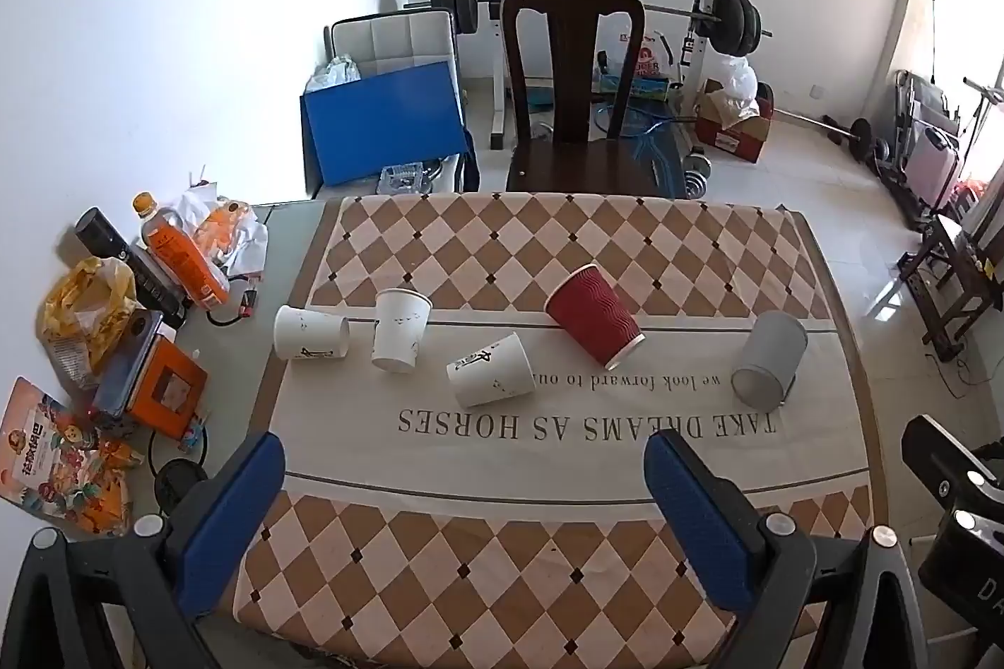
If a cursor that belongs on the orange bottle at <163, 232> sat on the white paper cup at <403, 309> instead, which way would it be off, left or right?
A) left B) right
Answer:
B
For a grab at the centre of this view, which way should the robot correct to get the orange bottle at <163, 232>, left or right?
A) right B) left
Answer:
B
